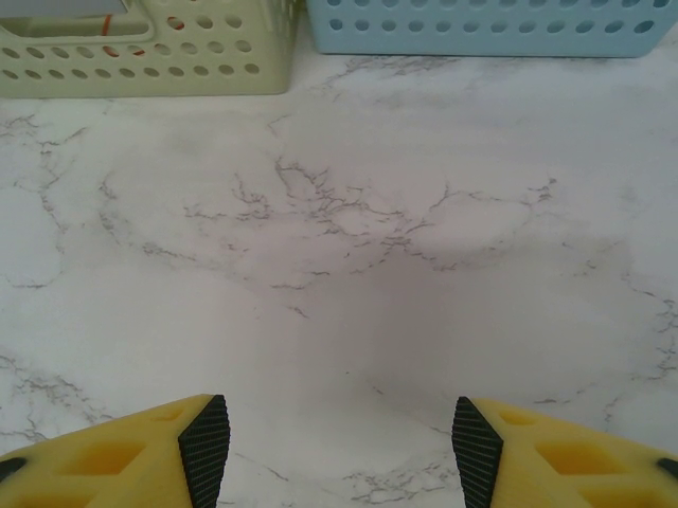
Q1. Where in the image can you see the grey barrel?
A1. no grey barrel visible

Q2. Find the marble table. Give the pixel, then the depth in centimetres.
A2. (x=371, y=234), 21.1 cm

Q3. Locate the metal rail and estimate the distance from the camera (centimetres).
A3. can't see any metal rail

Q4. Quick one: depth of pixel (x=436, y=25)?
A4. 22.4 cm

